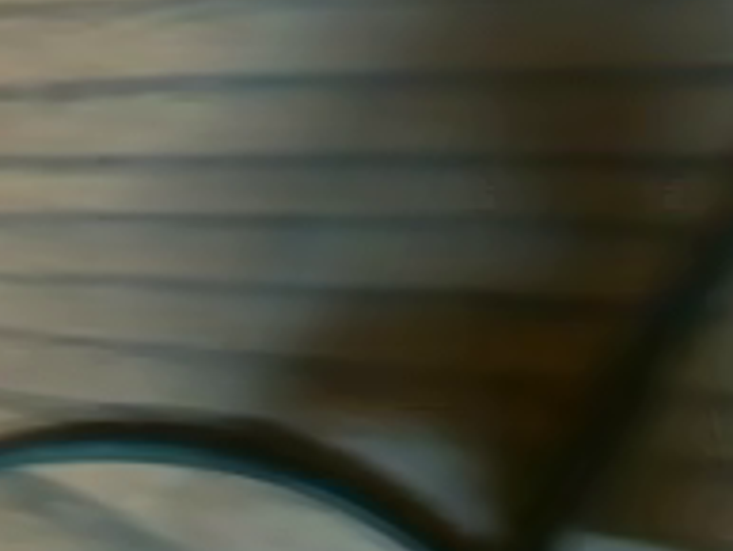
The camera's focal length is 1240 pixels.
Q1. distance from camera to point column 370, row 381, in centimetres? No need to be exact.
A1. Looks like 12 centimetres.

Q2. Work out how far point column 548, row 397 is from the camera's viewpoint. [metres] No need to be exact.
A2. Looks like 0.12 metres.

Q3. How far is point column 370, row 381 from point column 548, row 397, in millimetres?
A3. They're about 17 millimetres apart.

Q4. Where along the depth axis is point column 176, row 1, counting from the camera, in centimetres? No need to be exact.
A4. The depth is 12 centimetres.

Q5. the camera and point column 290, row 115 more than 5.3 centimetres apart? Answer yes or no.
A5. Yes

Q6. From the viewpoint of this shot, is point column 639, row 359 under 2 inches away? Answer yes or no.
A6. No

